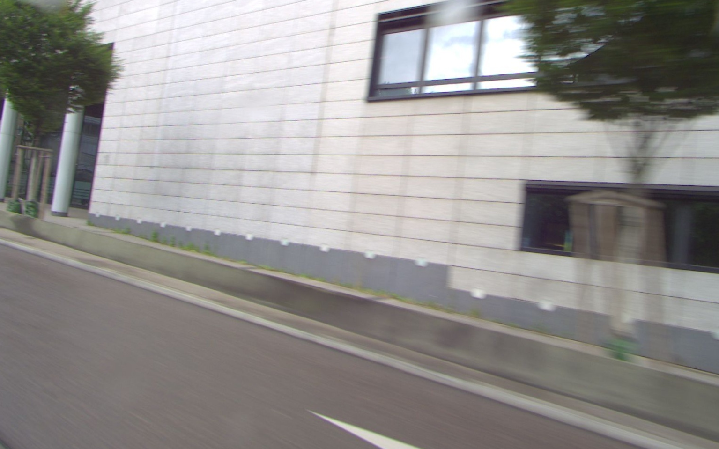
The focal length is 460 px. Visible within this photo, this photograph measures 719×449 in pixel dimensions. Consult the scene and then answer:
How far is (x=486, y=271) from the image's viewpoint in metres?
10.4

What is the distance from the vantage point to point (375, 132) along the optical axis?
478 inches

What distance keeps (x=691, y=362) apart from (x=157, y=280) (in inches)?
366

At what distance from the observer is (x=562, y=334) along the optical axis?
9019 millimetres

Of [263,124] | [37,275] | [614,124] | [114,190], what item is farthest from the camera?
[114,190]

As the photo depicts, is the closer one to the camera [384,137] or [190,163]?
[384,137]

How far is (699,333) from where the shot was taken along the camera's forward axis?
7.74 meters

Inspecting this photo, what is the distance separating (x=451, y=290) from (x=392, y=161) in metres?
3.51

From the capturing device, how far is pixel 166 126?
1762cm

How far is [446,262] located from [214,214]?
8.43 meters

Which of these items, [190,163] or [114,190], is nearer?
[190,163]

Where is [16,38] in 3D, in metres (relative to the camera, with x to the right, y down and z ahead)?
(-9.13, -4.80, 13.06)

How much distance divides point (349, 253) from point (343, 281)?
723 millimetres

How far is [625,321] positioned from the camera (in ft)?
16.6

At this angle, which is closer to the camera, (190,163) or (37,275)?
(37,275)

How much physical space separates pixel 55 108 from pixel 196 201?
4.69m

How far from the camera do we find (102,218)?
19.5 metres

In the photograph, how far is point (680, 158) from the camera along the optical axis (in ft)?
26.8

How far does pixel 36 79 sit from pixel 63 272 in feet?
26.4

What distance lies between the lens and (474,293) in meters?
10.1

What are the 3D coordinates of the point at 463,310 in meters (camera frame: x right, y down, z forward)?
(2.36, 1.86, 10.30)

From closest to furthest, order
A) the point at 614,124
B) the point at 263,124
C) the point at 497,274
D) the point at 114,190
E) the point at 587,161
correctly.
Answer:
the point at 614,124, the point at 587,161, the point at 497,274, the point at 263,124, the point at 114,190

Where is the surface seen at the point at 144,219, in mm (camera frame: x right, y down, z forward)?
(-7948, -182, 17860)
